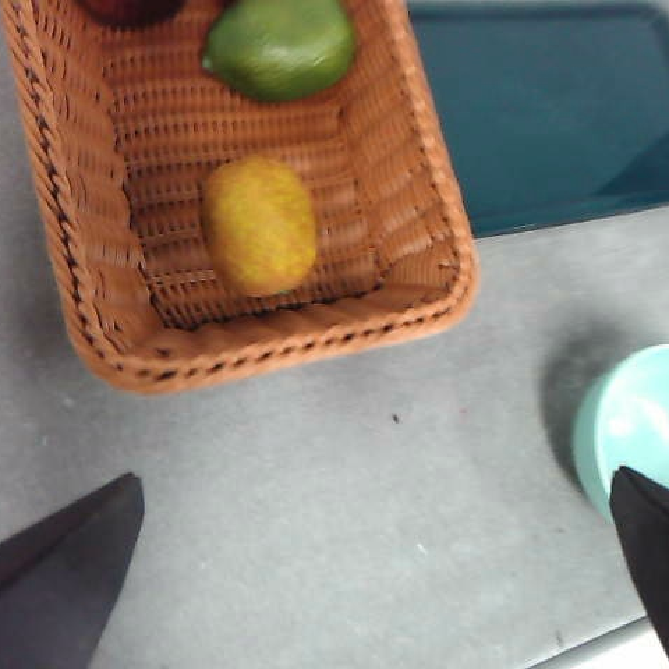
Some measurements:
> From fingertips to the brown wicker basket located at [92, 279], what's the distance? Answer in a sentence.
The distance from the fingertips to the brown wicker basket located at [92, 279] is 204 mm.
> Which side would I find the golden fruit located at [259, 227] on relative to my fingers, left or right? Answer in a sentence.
Horizontally, the golden fruit located at [259, 227] is offset from the gripper to the left.
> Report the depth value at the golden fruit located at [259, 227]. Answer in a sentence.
The depth of the golden fruit located at [259, 227] is 305 mm.
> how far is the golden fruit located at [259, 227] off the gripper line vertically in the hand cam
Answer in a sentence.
In the tool frame, the up-or-down offset from the tool line to the golden fruit located at [259, 227] is 13 mm up.
